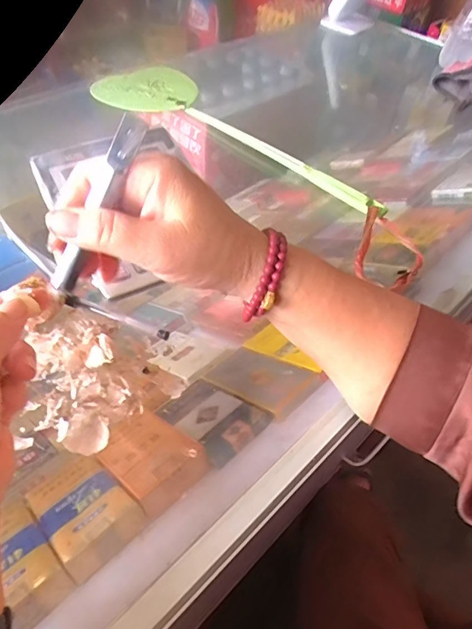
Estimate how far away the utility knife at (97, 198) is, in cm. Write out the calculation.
Opposite edges: (139, 118), (61, 293)
Actual span across the line of sight ≈ 10.7 cm
Apparent span = √((139 − 61)² + (293 − 118)²) = 192 px
Focal length ≈ 440 px
Distance from the camera = focal length × actual span / apparent span = 440 × 10.7 / 192 = 24.5 cm
